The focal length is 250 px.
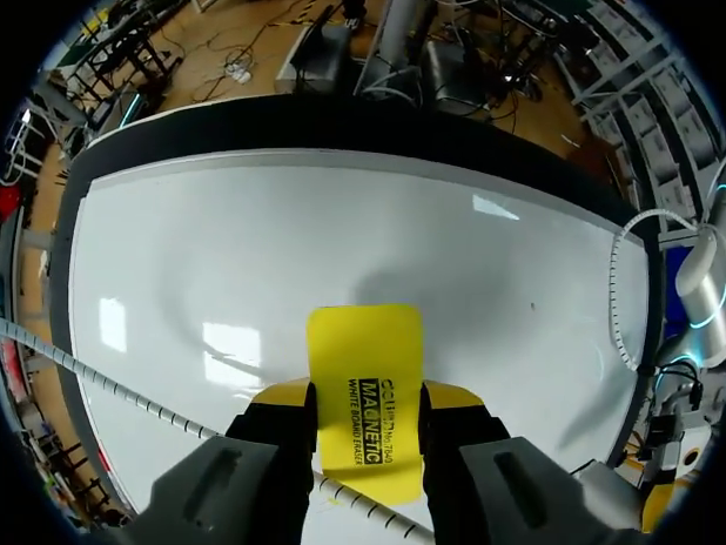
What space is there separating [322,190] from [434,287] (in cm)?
10.7

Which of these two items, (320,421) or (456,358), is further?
(456,358)

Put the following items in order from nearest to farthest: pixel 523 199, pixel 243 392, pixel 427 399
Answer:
pixel 427 399 → pixel 243 392 → pixel 523 199

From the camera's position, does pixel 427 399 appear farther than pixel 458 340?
No

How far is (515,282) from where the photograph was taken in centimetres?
17.9

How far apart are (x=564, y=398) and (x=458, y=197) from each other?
9.71 inches

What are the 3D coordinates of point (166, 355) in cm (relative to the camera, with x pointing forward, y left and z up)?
(15.1, 16.6, -6.9)

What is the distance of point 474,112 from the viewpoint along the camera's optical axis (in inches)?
28.44

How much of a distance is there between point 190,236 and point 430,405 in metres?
0.196

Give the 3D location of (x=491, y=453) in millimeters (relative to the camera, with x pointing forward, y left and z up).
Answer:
(47, -35, -49)

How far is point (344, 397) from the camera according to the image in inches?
3.63

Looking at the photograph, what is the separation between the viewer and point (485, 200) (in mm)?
182

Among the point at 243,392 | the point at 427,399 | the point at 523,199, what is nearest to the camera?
the point at 427,399

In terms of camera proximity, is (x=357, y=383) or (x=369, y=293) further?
(x=369, y=293)

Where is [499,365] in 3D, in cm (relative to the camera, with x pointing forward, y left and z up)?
(17.4, -11.4, -7.8)

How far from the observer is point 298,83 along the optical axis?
670 mm

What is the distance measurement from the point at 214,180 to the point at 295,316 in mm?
129

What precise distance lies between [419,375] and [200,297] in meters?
0.162

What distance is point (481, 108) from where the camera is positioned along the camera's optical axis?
27.44 inches

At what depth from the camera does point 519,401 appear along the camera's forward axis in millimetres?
173

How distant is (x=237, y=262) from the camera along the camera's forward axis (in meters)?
0.163

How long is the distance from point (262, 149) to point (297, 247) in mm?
89

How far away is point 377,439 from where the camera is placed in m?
0.088
